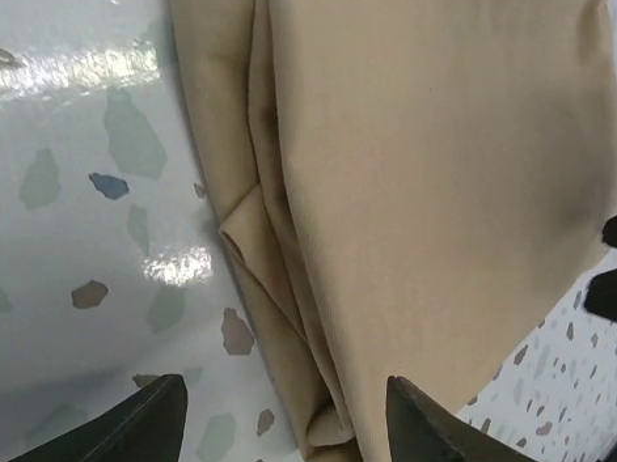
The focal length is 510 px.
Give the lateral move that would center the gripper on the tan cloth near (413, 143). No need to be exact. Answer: right by 5 cm
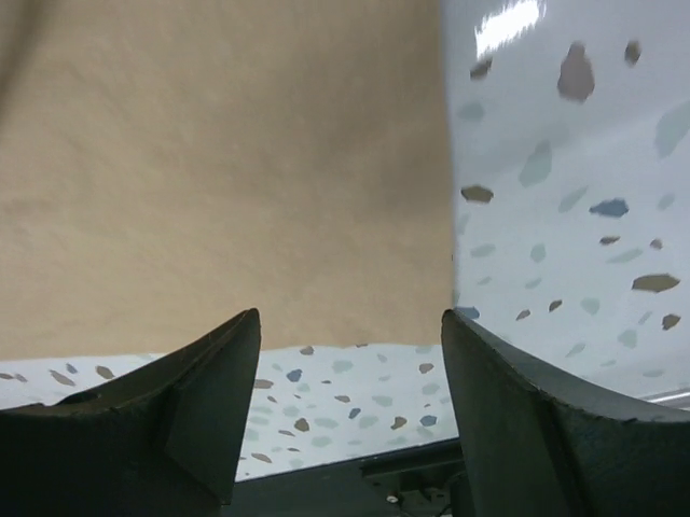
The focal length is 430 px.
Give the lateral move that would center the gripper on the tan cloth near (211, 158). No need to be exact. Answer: left by 6 cm
